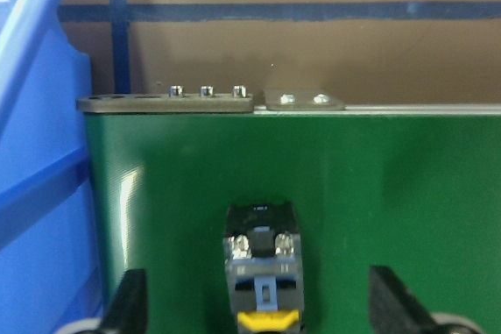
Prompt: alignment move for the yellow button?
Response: 1.2 cm right, then 2.6 cm down.

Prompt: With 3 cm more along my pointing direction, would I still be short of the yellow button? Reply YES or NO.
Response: NO.

